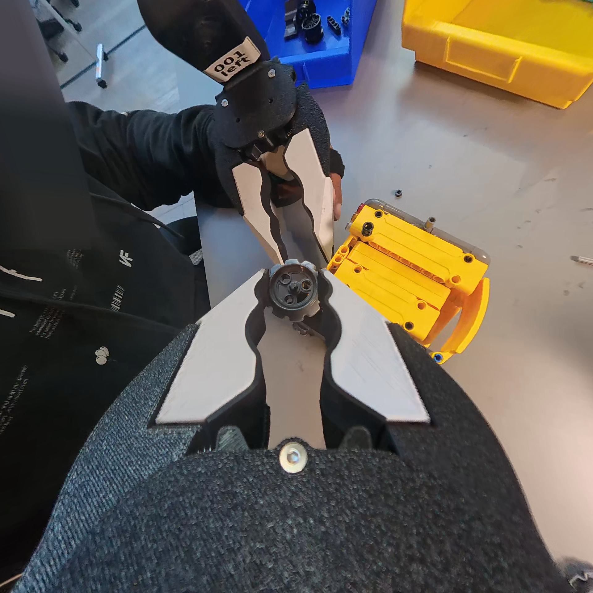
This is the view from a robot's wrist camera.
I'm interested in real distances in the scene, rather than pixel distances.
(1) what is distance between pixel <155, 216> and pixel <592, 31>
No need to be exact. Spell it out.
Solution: One hundred sixty-eight centimetres.
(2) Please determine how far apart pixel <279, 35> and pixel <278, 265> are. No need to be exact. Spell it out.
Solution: Fifty-one centimetres.
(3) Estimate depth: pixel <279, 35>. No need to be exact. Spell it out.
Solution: Forty-three centimetres.
